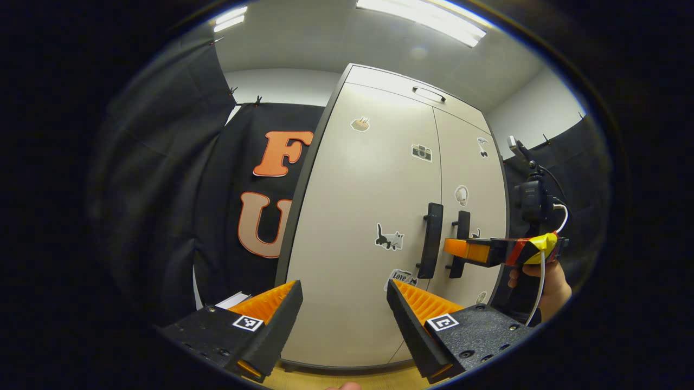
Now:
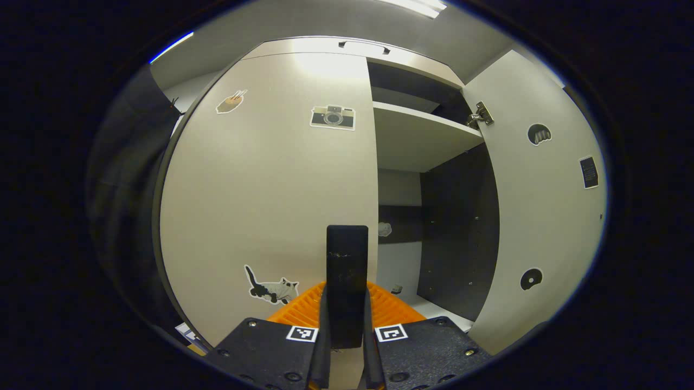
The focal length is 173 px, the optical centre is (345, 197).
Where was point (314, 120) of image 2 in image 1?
[413, 153]
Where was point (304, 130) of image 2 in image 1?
[409, 158]
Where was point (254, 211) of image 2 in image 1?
[387, 193]
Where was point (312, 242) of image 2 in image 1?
[413, 213]
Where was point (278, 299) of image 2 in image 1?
[390, 245]
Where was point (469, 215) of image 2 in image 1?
hidden
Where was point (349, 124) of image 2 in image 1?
[429, 158]
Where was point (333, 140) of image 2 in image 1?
[422, 168]
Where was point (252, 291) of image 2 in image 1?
[376, 240]
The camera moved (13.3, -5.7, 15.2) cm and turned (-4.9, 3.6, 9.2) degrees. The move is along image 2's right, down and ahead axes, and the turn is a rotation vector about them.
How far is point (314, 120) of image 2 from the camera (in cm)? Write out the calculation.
In image 1: (413, 153)
Lens distortion: too large to triangulate
Estimated depth ≈ 17.1 cm
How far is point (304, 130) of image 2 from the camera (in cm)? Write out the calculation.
In image 1: (409, 158)
Lens distortion: too large to triangulate
Estimated depth ≈ 16.6 cm
